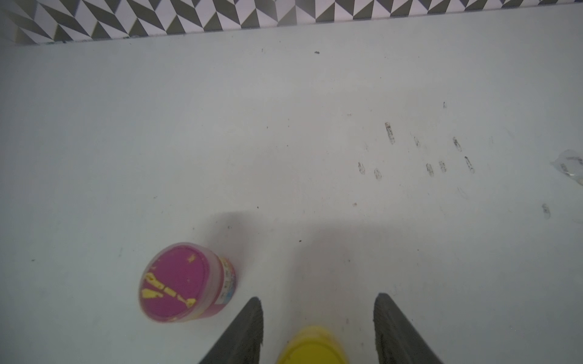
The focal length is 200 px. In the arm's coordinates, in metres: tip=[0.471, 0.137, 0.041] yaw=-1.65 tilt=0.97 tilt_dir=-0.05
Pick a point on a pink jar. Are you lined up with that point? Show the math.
Pink jar: at (179, 283)
Spot straight below the gripper: (311, 307)
Gap right in the picture: about -0.060 m
Gap up in the picture: about 0.007 m
Picture right, in the arm's axes = (cos(yaw), sin(yaw)) = (cos(-1.65), sin(-1.65)) = (-0.079, -0.997)
Picture up, in the arm's axes = (-sin(yaw), cos(yaw)) = (0.997, -0.079)
Move = gap right * picture right + gap up * picture up = -0.060 * (-0.079, -0.997) + 0.007 * (0.997, -0.079) = (0.012, 0.059) m
Goal = tip + move = (0.471, 0.137) + (0.012, 0.059) = (0.483, 0.196) m
Length of the move = sqrt(0.012^2 + 0.059^2) = 0.060 m
Lined up (within 0.02 m)? 0.060 >= 0.02, so no
